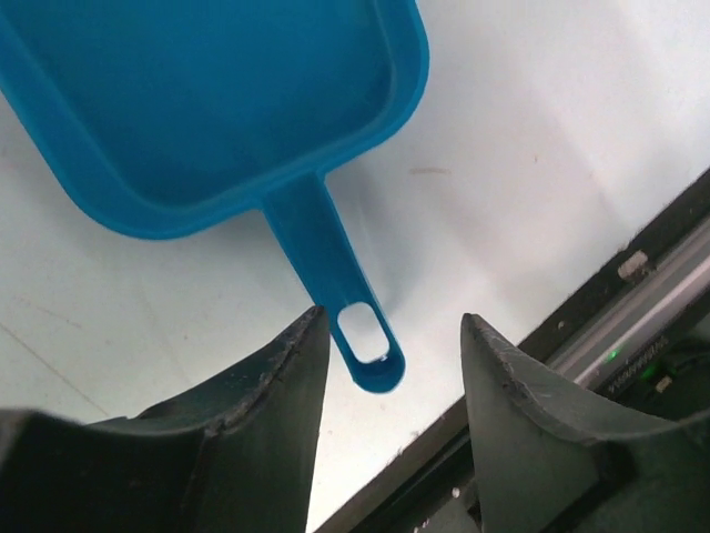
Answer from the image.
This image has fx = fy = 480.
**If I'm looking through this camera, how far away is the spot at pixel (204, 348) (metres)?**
roughly 0.180 m

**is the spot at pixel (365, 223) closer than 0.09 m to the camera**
no

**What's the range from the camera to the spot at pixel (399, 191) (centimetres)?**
roughly 17.5 cm

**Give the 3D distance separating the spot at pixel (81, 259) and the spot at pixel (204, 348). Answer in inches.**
roughly 2.0 in

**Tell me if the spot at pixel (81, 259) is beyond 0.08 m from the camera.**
yes

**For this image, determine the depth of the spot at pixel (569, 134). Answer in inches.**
roughly 7.0 in

